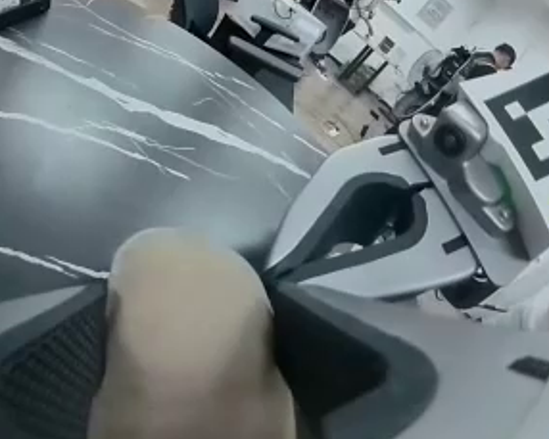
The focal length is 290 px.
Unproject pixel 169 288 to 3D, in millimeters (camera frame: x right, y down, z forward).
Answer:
(-33, 24, 92)

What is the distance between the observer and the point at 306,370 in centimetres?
8.8

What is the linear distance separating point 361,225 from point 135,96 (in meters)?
0.196

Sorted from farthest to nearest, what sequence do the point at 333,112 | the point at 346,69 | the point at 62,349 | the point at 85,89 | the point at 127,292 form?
1. the point at 346,69
2. the point at 333,112
3. the point at 85,89
4. the point at 127,292
5. the point at 62,349

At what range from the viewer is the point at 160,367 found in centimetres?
7.5

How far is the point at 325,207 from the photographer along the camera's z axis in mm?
159

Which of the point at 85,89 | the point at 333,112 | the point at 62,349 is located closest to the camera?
the point at 62,349

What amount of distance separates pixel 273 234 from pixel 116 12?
0.310 meters

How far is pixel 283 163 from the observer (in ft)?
0.973

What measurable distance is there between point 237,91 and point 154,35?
0.402 ft

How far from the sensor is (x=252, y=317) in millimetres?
95

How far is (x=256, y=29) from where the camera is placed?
3.903 ft

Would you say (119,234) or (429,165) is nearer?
(119,234)

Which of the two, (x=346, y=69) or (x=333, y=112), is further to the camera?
(x=346, y=69)

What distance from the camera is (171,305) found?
0.286 feet

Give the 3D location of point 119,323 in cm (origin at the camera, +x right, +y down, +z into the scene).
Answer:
(-4.6, 3.5, 8.4)

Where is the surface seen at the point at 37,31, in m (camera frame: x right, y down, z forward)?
(-0.196, -0.156, 0.155)

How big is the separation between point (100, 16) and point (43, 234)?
270mm

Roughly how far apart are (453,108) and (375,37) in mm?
5024

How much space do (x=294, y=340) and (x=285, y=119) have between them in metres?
0.315

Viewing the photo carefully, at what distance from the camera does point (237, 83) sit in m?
0.335

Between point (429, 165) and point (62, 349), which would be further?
point (429, 165)

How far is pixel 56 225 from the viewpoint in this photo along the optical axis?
0.119 meters
